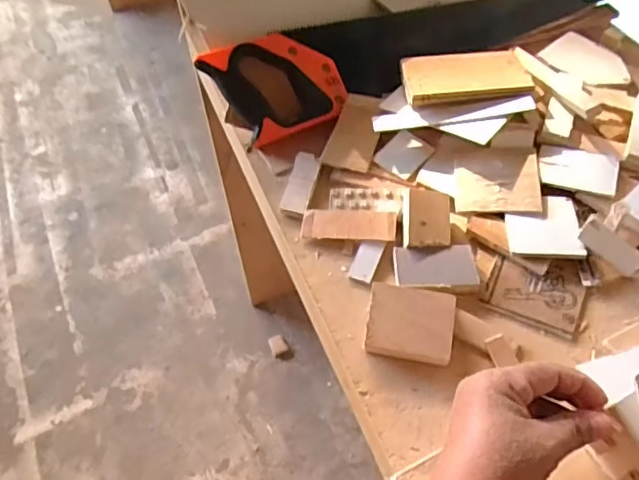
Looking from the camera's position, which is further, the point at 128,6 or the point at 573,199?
the point at 128,6

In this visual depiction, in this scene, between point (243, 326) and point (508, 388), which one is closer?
point (508, 388)

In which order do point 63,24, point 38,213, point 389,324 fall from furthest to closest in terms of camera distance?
point 63,24 > point 38,213 > point 389,324

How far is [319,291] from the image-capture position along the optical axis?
0.529 metres

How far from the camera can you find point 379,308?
493 millimetres

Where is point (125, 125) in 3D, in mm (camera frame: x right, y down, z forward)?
(-646, -379, 1872)

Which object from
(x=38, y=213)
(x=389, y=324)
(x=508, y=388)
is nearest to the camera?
(x=508, y=388)

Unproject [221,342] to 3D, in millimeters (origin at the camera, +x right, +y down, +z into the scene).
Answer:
(-248, 260, 1426)

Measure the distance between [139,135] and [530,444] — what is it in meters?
1.742

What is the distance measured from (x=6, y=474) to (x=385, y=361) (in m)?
1.169

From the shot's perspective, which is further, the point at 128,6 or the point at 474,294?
the point at 128,6

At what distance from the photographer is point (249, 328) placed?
4.728 ft

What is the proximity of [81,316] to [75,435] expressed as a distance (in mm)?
314

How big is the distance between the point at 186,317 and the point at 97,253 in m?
0.344

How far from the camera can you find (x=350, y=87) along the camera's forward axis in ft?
2.261

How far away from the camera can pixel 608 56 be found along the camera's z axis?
70.5 cm

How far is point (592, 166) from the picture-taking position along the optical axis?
1.871 feet

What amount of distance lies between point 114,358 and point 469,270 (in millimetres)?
1143

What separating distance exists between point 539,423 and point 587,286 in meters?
0.225

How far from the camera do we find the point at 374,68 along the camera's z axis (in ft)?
2.245

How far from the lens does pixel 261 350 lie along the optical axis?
141.2 cm

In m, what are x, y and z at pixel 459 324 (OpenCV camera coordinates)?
(0.123, 0.074, 0.497)

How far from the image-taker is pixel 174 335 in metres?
1.447
